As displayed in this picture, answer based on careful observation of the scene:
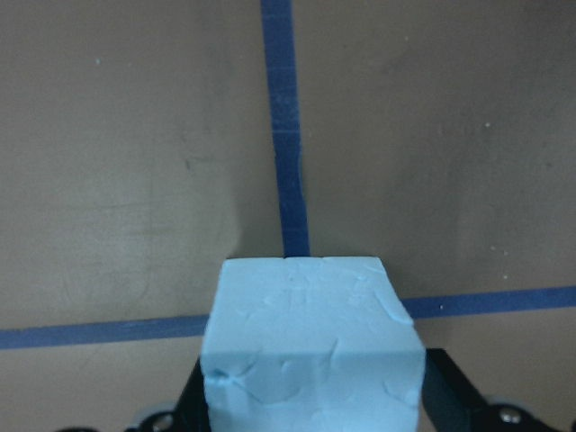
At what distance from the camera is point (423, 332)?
176mm

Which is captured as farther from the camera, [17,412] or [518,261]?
[17,412]

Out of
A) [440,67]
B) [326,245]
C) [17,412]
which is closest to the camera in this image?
[440,67]

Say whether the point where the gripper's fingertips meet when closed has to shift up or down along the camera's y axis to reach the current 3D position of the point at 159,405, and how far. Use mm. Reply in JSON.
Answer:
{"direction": "down", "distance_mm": 27}

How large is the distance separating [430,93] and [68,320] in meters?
0.166

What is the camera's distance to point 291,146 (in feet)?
0.488

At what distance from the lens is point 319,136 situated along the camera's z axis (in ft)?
0.485

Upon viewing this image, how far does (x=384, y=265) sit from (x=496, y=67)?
80mm

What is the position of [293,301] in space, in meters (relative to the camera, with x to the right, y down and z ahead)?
(0.001, 0.027, 0.131)

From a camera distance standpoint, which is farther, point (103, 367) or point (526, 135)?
point (103, 367)

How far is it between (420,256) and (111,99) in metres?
0.127

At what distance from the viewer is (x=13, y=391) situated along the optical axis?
185 mm

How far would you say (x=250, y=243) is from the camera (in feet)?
0.530

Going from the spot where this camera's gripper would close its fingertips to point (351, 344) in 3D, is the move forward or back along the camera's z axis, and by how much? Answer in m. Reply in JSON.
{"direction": "back", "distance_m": 0.049}

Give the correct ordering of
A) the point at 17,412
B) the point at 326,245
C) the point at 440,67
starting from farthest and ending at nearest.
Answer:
the point at 17,412
the point at 326,245
the point at 440,67

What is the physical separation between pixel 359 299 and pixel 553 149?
0.297 feet

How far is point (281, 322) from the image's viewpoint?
12.1 centimetres

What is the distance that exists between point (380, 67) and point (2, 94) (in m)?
0.129

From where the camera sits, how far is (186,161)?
150 mm

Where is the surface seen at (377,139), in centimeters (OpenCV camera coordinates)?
(3.1, -2.7, 14.8)

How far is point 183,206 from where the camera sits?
6.15 inches

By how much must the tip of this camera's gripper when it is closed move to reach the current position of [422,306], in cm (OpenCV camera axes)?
(4.3, -2.0, 1.2)

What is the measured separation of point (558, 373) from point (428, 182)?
0.364 ft

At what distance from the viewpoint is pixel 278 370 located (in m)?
0.110

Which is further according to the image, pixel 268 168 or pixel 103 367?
pixel 103 367

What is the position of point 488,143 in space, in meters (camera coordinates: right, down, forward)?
(0.071, -0.026, 0.149)

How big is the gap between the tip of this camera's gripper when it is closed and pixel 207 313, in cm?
5.0
